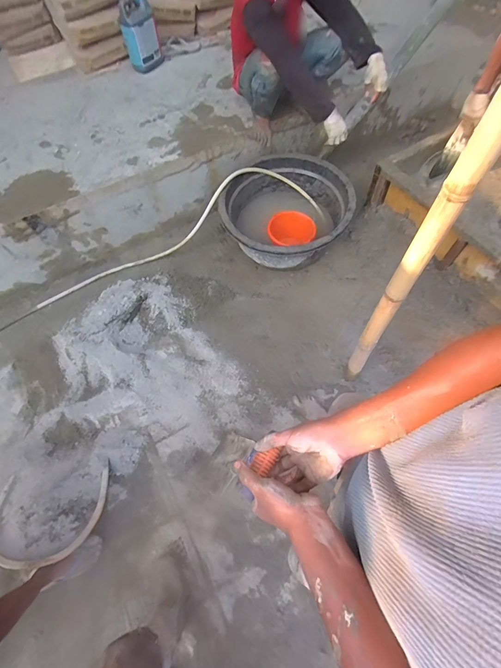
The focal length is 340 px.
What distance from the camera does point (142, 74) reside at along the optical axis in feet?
6.126

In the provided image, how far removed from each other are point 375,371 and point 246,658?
1.162 metres

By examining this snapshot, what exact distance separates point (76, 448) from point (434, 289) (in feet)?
5.918

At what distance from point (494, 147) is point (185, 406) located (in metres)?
1.361

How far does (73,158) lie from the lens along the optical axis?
63.54 inches

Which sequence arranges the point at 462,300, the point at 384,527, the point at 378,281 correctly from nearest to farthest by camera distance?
the point at 384,527
the point at 462,300
the point at 378,281

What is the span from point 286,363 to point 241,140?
1.157 metres

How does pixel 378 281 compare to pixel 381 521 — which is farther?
pixel 378 281

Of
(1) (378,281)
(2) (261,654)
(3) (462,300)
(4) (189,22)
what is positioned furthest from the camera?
(4) (189,22)

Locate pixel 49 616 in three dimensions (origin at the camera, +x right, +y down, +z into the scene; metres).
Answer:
(-0.745, 1.046, 1.244)

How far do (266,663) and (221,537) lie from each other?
0.398 meters

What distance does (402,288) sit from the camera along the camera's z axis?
94.4 cm

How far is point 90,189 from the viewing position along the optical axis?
60.74 inches

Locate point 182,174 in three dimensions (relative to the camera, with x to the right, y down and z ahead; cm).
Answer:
(-34.5, -80.7, 170.3)

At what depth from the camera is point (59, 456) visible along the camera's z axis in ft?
4.597

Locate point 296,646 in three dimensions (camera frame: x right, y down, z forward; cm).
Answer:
(15.6, 105.3, 113.0)

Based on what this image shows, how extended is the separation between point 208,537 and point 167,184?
1.635m

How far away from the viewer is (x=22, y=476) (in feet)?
4.402

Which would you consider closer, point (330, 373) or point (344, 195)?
point (330, 373)

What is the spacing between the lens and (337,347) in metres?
1.603

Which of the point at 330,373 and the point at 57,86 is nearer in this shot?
the point at 330,373

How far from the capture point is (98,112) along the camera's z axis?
1.749 meters

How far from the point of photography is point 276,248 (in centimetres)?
153.0
